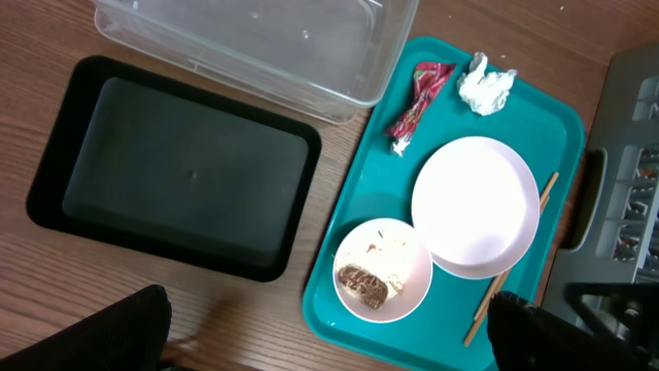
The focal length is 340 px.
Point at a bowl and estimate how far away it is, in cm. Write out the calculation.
Position in the image: (404, 259)
Opposite edges: (354, 229), (408, 313)
Span in the image = sqrt((408 - 354)^2 + (313 - 229)^2) = 100 px
Physical span: about 11.8 cm
Distance from the camera = focal length * physical span / span in the image = 340 * 11.8 / 100 = 40.1 cm
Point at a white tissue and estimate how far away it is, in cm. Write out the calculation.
Position in the image: (484, 89)
Opposite edges: (462, 74), (506, 97)
Span in the image = sqrt((506 - 462)^2 + (97 - 74)^2) = 50 px
Physical span: about 6.6 cm
Distance from the camera = focal length * physical span / span in the image = 340 * 6.6 / 50 = 44.9 cm
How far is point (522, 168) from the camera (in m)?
0.447
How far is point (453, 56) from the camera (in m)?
0.446
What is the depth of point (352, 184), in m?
0.422
